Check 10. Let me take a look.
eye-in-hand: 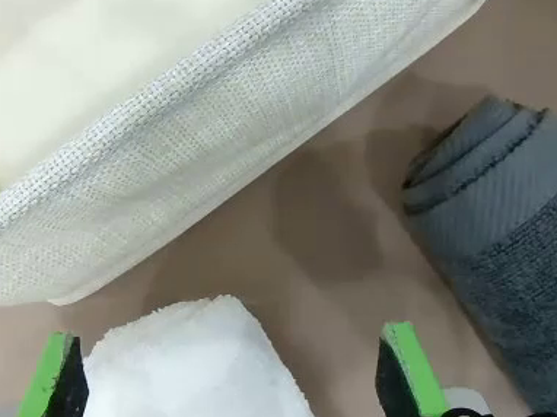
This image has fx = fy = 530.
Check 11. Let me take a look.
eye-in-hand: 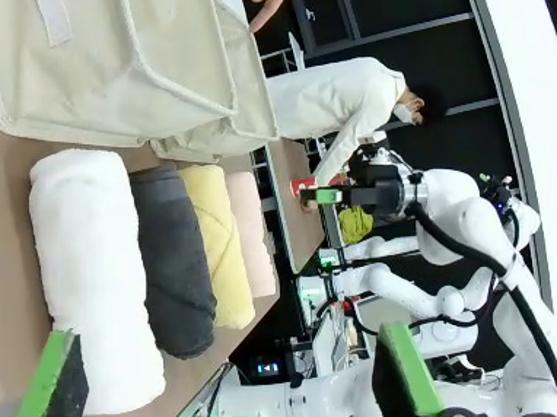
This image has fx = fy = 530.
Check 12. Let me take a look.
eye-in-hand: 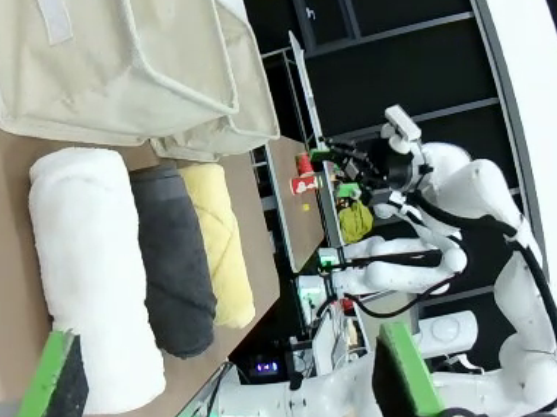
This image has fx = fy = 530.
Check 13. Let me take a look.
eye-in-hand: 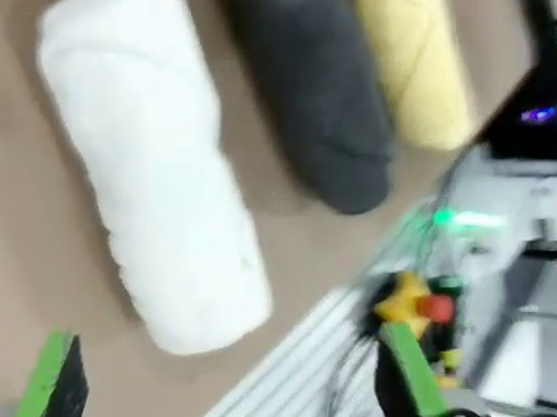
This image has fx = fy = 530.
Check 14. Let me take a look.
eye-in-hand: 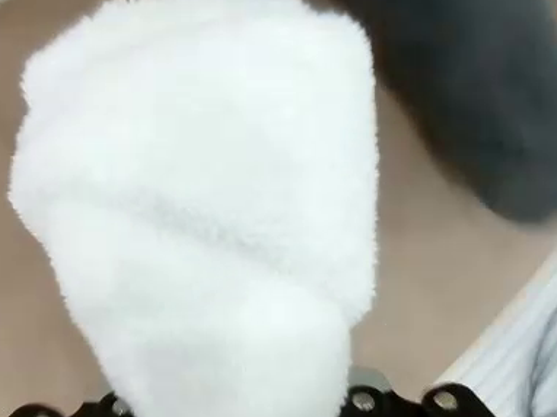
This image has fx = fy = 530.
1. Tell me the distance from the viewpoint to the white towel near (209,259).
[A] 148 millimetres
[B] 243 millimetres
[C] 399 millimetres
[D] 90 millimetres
[D] 90 millimetres
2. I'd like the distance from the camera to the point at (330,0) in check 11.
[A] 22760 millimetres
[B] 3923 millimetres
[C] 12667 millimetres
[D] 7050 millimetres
[B] 3923 millimetres
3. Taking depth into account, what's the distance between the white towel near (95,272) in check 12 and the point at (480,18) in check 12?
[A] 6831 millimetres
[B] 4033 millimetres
[B] 4033 millimetres
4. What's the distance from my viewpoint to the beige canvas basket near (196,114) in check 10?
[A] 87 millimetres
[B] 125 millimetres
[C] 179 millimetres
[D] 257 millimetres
[B] 125 millimetres
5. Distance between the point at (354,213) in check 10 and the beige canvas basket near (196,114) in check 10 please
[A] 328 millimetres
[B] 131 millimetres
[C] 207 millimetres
[B] 131 millimetres
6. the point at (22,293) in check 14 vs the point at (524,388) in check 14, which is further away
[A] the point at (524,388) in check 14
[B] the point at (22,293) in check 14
[A] the point at (524,388) in check 14
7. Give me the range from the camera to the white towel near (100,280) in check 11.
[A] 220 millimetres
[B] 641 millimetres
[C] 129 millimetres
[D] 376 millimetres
[D] 376 millimetres
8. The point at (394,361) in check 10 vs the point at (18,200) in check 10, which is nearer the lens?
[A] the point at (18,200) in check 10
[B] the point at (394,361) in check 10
[A] the point at (18,200) in check 10
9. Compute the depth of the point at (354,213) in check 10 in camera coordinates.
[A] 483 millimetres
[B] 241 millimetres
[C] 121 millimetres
[B] 241 millimetres
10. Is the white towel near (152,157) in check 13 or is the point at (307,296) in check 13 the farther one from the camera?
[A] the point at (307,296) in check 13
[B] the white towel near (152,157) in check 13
[A] the point at (307,296) in check 13
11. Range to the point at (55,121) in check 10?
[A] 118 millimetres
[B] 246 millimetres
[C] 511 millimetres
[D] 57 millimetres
[B] 246 millimetres
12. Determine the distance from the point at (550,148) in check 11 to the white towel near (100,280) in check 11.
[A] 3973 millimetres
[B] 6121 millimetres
[A] 3973 millimetres
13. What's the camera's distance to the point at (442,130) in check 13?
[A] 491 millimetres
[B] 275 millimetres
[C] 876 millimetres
[A] 491 millimetres
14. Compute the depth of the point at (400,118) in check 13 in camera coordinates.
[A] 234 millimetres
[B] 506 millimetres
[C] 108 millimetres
[B] 506 millimetres
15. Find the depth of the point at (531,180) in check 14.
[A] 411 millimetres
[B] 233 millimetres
[B] 233 millimetres
